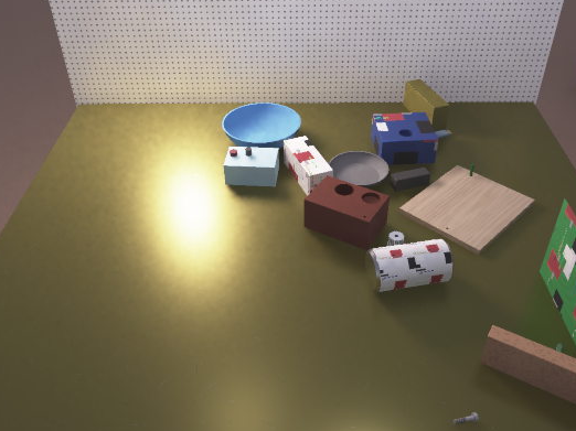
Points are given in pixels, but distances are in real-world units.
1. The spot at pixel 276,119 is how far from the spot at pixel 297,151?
7.1 inches
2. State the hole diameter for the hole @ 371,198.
1.3 inches
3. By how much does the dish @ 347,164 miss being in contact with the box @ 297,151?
0.4 inches
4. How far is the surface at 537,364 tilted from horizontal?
89 degrees
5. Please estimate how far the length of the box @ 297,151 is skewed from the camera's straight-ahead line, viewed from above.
21 degrees
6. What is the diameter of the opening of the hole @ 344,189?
1.3 inches
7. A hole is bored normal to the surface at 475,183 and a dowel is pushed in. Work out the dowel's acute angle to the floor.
90 degrees
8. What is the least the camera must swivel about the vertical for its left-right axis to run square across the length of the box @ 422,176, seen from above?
73 degrees
